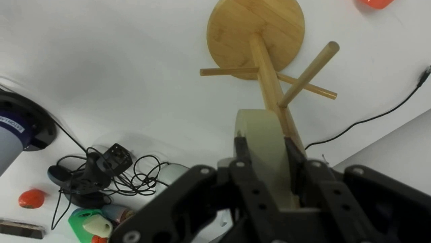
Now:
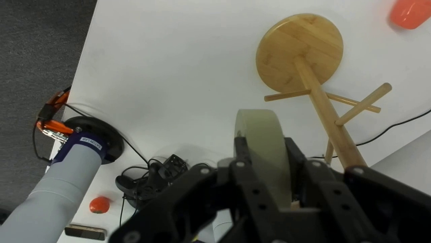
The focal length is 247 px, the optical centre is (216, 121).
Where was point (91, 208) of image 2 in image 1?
[21, 202]
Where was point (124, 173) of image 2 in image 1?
[59, 163]
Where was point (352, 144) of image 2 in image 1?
[295, 129]
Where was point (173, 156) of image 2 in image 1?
[115, 145]
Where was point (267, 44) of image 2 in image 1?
[218, 16]
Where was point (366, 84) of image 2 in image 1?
[329, 74]
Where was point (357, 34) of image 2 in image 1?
[321, 13]
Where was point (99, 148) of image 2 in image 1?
[20, 131]
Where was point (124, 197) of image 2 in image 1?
[61, 191]
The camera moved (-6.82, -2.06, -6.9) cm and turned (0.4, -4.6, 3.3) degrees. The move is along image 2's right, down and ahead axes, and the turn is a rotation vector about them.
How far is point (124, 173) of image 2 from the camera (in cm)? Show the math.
Match in image 1: (59, 163)
Lens distortion: small
Corrected for the turn = (59, 163) rotated by (-0.4, 4.6, -3.3) degrees = (88, 171)
Disparity in x = 88 − 124 = -36 px
Pixels from centre = 88 − 216 = -128 px
Depth = (focal length × move right − pixels from centre × move ahead) ÷ disparity = (247 × (-6.82) − (-128) × (-6.9)) ÷ (-36) = (-1684.54 − 883.2) ÷ (-36) = -2567.74 ÷ (-36) = 71.3 cm
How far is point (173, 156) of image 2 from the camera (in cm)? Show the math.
Match in image 1: (115, 145)
Lens distortion: small
Corrected for the turn = (115, 145) rotated by (-0.4, 4.6, -3.3) degrees = (139, 151)
Disparity in x = 139 − 173 = -34 px
Pixels from centre = 139 − 216 = -77 px
Depth = (focal length × move right − pixels from centre × move ahead) ÷ disparity = (247 × (-6.82) − (-77) × (-6.9)) ÷ (-34) = (-1684.54 − 531.3) ÷ (-34) = -2215.84 ÷ (-34) = 65.2 cm
